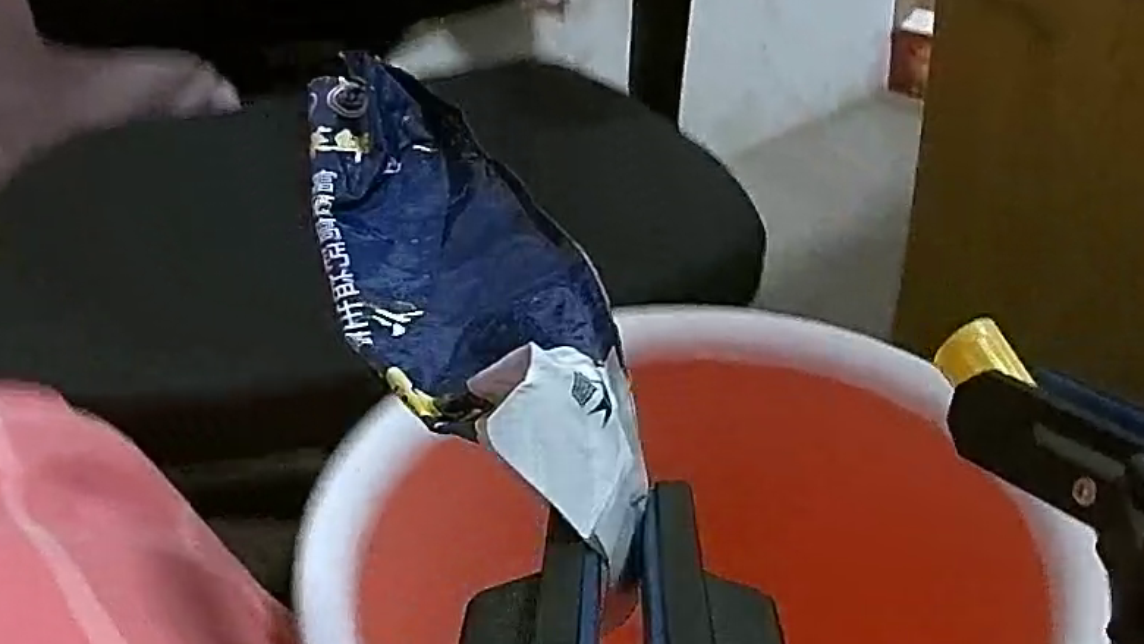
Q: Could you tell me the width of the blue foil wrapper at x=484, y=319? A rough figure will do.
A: 32 millimetres
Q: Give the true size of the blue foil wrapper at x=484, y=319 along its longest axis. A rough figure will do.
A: 67 millimetres
